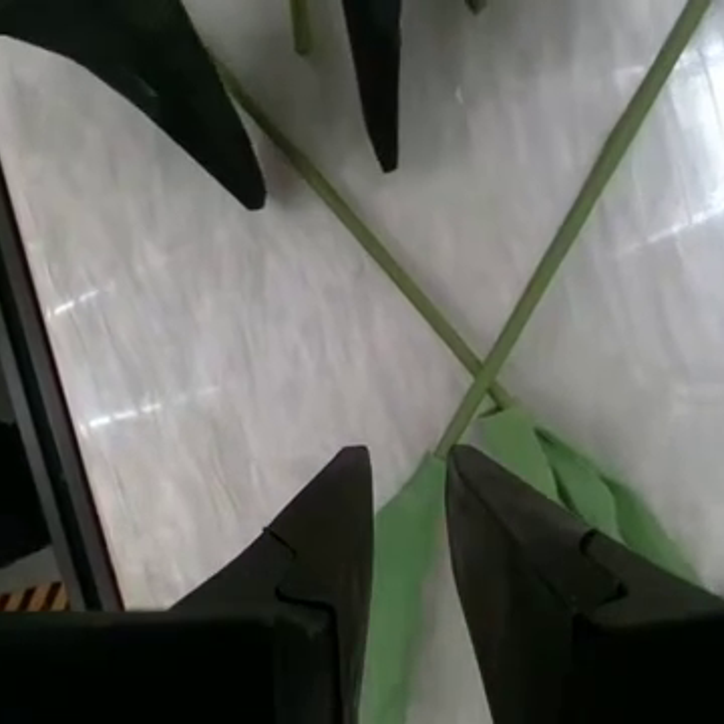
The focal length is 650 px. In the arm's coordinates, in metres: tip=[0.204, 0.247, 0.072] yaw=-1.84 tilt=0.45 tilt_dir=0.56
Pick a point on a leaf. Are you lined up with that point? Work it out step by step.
Leaf: pixel (397, 584)
Spot straight below the gripper: (472, 420)
Gap right in the picture ~ -0.020 m
Gap up in the picture ~ -0.048 m
Picture right, in the arm's axes = (cos(yaw), sin(yaw)) = (cos(-1.84), sin(-1.84)) = (-0.266, -0.964)
Picture up, in the arm's axes = (-sin(yaw), cos(yaw)) = (0.964, -0.266)
Move = gap right * picture right + gap up * picture up = -0.020 * (-0.266, -0.964) + (-0.048) * (0.964, -0.266) = (-0.041, 0.032) m
Target = tip + move = (0.204, 0.247) + (-0.041, 0.032) = (0.163, 0.279) m
Length of the move = sqrt((-0.041)**2 + 0.032**2) = 0.052 m
Lined up (within 0.02 m)? 0.052 >= 0.02, so no
